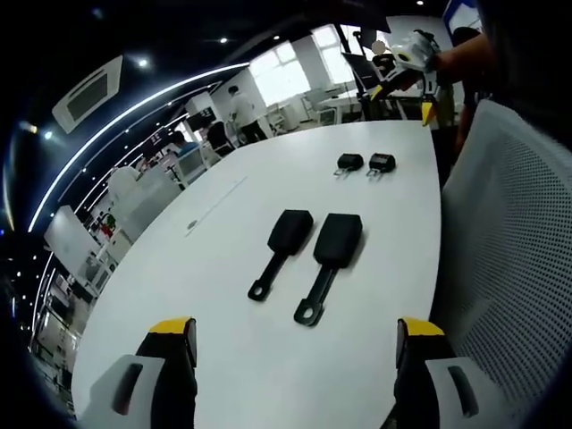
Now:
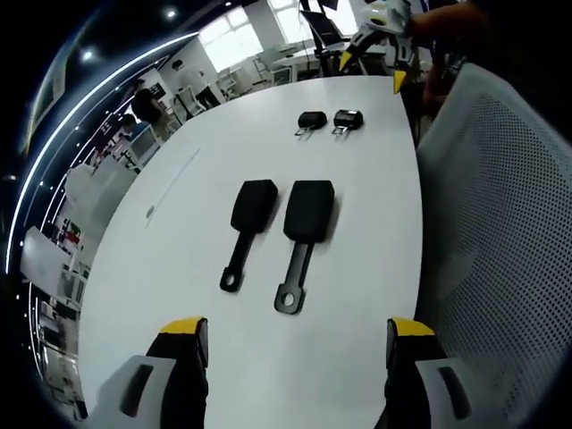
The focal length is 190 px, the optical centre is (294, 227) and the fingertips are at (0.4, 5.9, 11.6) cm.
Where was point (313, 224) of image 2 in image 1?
[340, 251]
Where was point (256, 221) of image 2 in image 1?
[290, 244]
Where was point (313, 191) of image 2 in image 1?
[343, 223]
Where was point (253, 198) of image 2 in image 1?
[290, 225]
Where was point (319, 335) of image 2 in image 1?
[331, 348]
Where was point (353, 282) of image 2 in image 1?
[369, 304]
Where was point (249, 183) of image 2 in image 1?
[289, 212]
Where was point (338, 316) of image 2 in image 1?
[351, 332]
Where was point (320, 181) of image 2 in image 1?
[350, 215]
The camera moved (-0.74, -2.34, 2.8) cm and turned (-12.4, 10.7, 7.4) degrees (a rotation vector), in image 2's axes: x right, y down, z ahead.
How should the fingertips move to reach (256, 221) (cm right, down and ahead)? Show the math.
Match in image 1: (290, 244)
Lens distortion: small
Without the rotation = (290, 244) rotated by (12.4, -10.7, -7.4) degrees = (253, 205)
Disparity in y = 205 - 221 = -16 px
Pixels from centre = 205 - 227 = -22 px
Depth = (focal length * move down - pixels from centre * move ahead) / disparity = (190 * (-2.34) - (-22) * 2.8) / (-16) = (-444.6 - (-61.6)) / (-16) = -383 / (-16) = 23.9 cm
Right of the camera = (x - centre x) * depth / focal length = (256 - 294) * 23.9 / 190 = -4.8 cm
Down from the camera = (y - centre y) * depth / focal length = (221 - 227) * 23.9 / 190 = -0.8 cm
Offset = (right, down, depth) - fingertips = (-4.8, -0.8, 23.9) - (0.4, 5.9, 11.6) = (-5.2, -6.7, 12.3) cm
Between the fingers? no
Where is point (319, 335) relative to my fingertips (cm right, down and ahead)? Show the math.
Match in image 1: (331, 348)
Lens distortion: too large to triangulate
Estimated depth ≈ 16.3 cm
Right of the camera ≈ 2.4 cm
Down from the camera ≈ 10.6 cm
Offset = (right, down, depth) - fingertips = (2.4, 10.6, 16.3) - (0.4, 5.9, 11.6) = (2.0, 4.7, 4.7) cm
Between the fingers? no
